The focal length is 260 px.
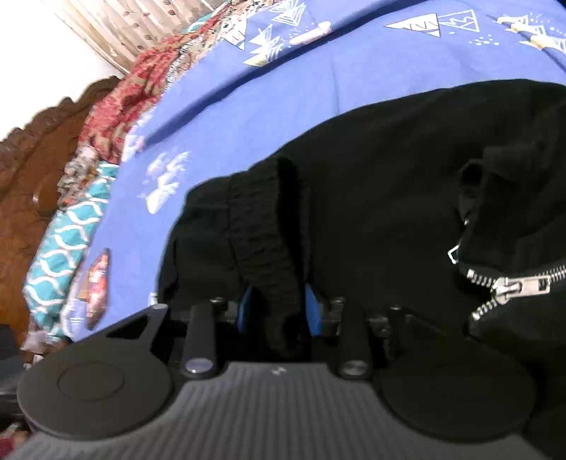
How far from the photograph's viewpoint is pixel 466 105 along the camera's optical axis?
0.490 feet

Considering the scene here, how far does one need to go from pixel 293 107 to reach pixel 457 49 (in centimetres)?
23.3

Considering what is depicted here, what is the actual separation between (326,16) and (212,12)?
3.358 ft

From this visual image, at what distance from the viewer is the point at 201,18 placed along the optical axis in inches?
40.18

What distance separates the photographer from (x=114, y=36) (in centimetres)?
107.9

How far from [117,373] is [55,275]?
0.81m

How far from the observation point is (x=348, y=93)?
0.877 feet

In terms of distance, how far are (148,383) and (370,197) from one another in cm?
15.3

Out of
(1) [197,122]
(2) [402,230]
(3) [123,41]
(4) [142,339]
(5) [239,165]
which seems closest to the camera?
(4) [142,339]

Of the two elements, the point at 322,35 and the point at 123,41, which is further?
the point at 123,41

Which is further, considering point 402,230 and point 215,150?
point 215,150

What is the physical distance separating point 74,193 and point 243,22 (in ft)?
2.68

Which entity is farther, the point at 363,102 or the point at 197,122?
the point at 197,122

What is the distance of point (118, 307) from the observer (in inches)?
13.67

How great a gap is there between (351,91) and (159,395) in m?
0.31

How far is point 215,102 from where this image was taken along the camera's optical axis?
58.7cm

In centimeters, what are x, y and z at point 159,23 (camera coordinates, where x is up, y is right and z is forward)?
(116.4, -67.3, 105.2)

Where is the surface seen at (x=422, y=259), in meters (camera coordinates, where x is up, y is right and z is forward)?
(-0.017, 0.078, 0.126)

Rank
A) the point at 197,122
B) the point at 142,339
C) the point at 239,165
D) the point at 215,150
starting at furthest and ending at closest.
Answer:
the point at 197,122 → the point at 215,150 → the point at 239,165 → the point at 142,339

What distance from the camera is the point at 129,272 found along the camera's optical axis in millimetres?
377

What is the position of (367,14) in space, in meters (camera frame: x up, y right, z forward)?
(0.394, 0.167, 0.346)

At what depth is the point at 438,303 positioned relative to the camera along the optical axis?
112 millimetres

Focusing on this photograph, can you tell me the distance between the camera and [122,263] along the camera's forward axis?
416 millimetres
